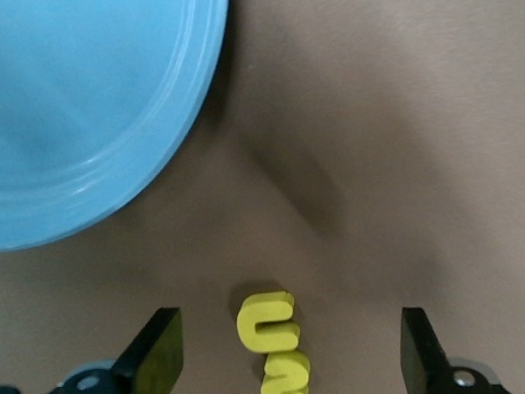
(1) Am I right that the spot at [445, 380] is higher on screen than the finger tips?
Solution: no
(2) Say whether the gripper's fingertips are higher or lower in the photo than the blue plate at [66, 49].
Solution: lower
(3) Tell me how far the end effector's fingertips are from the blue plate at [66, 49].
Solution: about 12.8 cm
